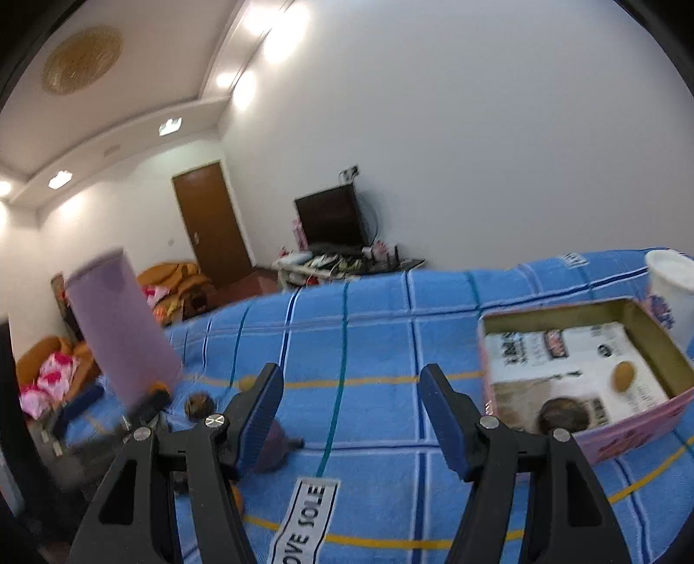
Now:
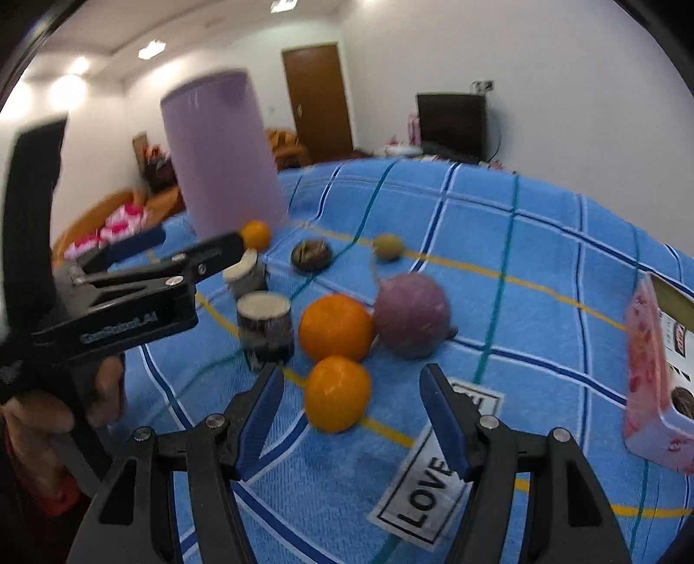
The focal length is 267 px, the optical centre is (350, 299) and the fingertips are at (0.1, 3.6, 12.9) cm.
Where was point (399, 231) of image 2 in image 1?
[259, 368]
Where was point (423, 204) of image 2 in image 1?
[273, 339]
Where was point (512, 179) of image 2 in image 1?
[342, 289]
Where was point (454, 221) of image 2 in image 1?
[298, 346]
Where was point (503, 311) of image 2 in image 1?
[342, 412]
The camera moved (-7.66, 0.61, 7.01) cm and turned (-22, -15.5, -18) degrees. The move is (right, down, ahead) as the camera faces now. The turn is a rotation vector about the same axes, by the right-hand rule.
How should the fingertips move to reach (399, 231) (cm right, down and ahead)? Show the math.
In image 1: (259, 368)
Lens distortion: too large to triangulate
Depth by eye ≈ 26.6 cm
Right of the camera ≈ 5.0 cm
Down from the camera ≈ -7.0 cm
Offset = (right, down, depth) − fingertips = (5.0, -7.0, 26.6) − (0.1, 3.6, 12.9) = (4.9, -10.6, 13.7) cm
Would closing now pinch that exact spot? no
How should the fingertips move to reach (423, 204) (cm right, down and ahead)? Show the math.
In image 1: (273, 339)
Lens distortion: too large to triangulate
Depth by eye ≈ 26.4 cm
Right of the camera ≈ 7.8 cm
Down from the camera ≈ -10.0 cm
Offset = (right, down, depth) − fingertips = (7.8, -10.0, 26.4) − (0.1, 3.6, 12.9) = (7.7, -13.6, 13.5) cm
Would closing now pinch that exact spot? no
